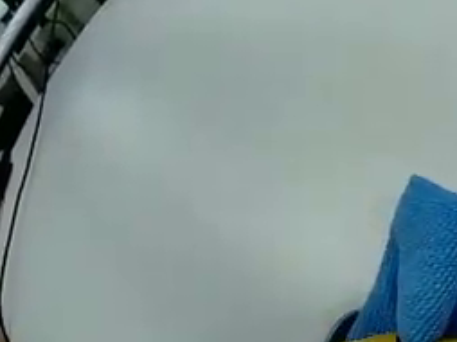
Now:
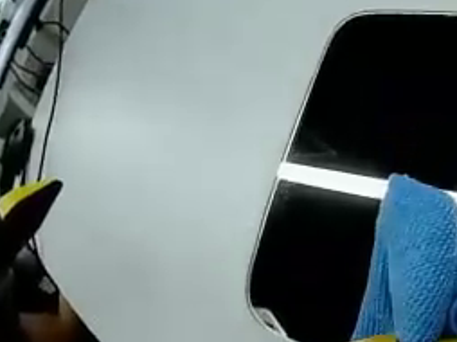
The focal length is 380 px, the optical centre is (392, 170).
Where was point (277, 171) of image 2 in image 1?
out of view
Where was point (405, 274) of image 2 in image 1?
moved
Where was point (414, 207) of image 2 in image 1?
moved
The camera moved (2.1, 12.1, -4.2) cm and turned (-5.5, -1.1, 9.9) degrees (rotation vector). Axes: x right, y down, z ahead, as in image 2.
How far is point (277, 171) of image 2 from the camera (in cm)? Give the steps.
In image 1: out of view, so can't triangulate
Depth: about 17.1 cm
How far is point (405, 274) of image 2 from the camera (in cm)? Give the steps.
In image 1: it moved, so can't triangulate
Depth: about 10.3 cm
